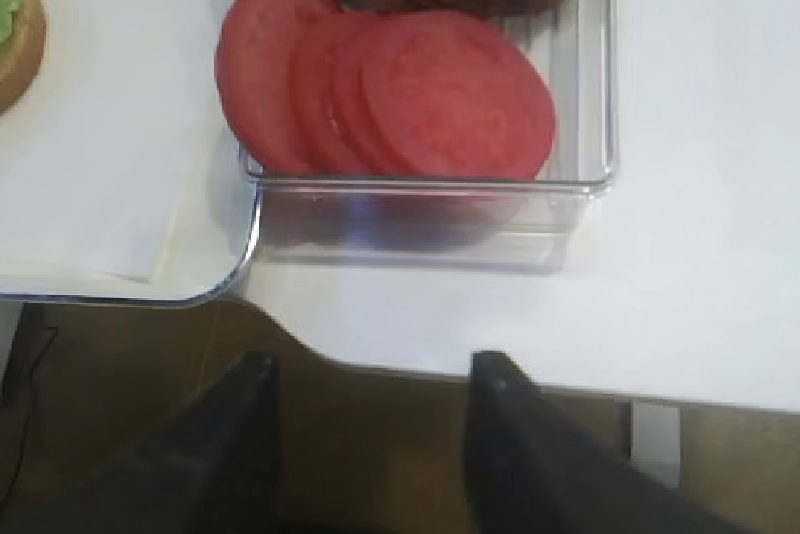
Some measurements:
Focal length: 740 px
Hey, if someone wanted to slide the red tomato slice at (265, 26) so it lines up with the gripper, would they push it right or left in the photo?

right

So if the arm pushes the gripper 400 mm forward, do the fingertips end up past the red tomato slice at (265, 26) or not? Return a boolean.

true

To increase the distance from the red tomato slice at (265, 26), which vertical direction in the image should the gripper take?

down

